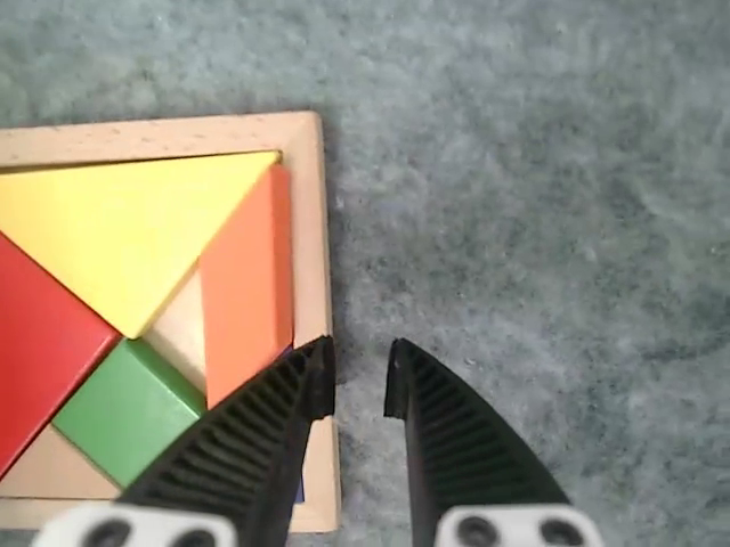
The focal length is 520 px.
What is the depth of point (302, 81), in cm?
14.8
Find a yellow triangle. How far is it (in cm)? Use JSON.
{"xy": [127, 222], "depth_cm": 14.8}
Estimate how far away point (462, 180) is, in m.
0.147
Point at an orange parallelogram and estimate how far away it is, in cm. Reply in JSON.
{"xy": [245, 286], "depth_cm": 14.3}
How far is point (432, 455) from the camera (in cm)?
9.1
